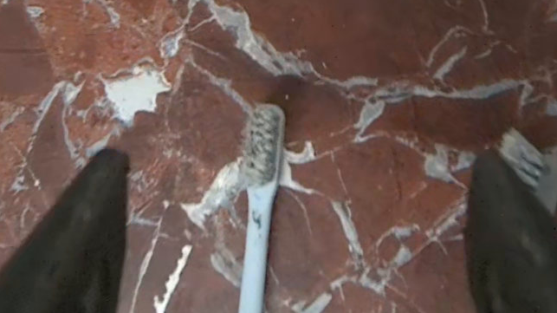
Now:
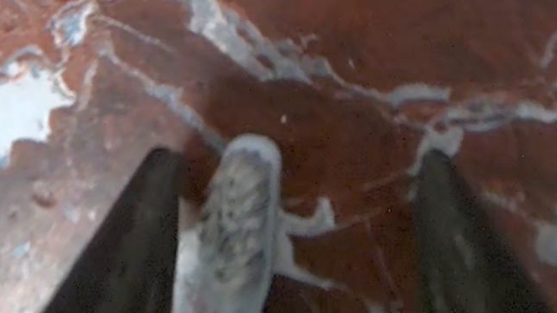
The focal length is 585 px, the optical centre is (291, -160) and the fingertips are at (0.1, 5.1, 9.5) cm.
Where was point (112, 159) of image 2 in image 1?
[191, 121]
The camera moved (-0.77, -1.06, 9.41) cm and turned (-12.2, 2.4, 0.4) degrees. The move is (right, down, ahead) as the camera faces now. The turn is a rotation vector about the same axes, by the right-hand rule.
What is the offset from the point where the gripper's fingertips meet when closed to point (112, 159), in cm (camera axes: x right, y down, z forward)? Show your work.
Same point in image 1: (191, 121)
Lens distortion: small
Corrected for the turn = (191, 121) rotated by (12.2, -2.4, -0.4) degrees = (175, -18)
Parallax in y = -18 − 159 = -177 px
Pixels from centre = -18 − (-160) = 142 px
Depth = (focal length × move down − pixels from centre × move ahead) / parallax = (585 × (-1.06) − 142 × 9.41) / (-177) = (-620.1 − 1336.22) / (-177) = -1956.32 / (-177) = 11.1 cm
Right of the camera ≈ -3.4 cm
Down from the camera ≈ 5.6 cm
Offset = (right, down, depth) − fingertips = (-3.4, 5.6, 11.1) − (0.1, 5.1, 9.5) = (-3.5, 0.5, 1.6) cm
Is that point where the fingertips would close? maybe
